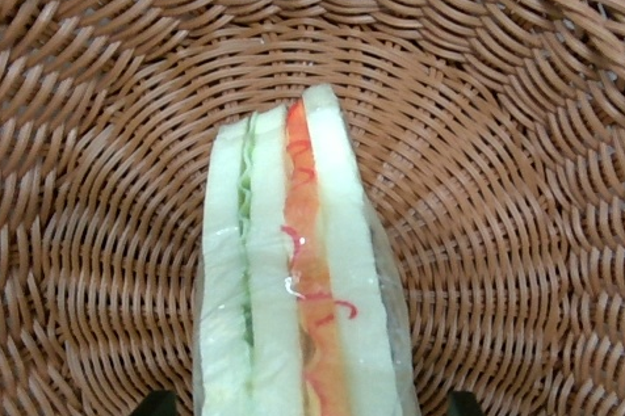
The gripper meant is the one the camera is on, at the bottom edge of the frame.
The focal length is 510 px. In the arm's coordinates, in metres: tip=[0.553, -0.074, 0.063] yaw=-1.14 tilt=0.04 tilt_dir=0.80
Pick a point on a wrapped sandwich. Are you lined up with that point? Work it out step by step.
Wrapped sandwich: at (305, 354)
Spot straight below the gripper: (316, 404)
Gap right in the picture ≈ 0.000 m
Gap up in the picture ≈ 0.030 m
Picture right, in the arm's axes = (cos(yaw), sin(yaw)) = (cos(-1.14), sin(-1.14)) = (0.418, -0.909)
Picture up, in the arm's axes = (-sin(yaw), cos(yaw)) = (0.909, 0.418)
Move = gap right × picture right + gap up × picture up = 0.000 × (0.418, -0.909) + 0.030 × (0.909, 0.418) = (0.027, 0.013) m
New position = tip + move = (0.553, -0.074) + (0.027, 0.013) = (0.580, -0.061) m
Distance to move = √(0.027² + 0.013²) = 0.030 m
Lined up (within 0.02 m)? 0.030 ≥ 0.02, so no
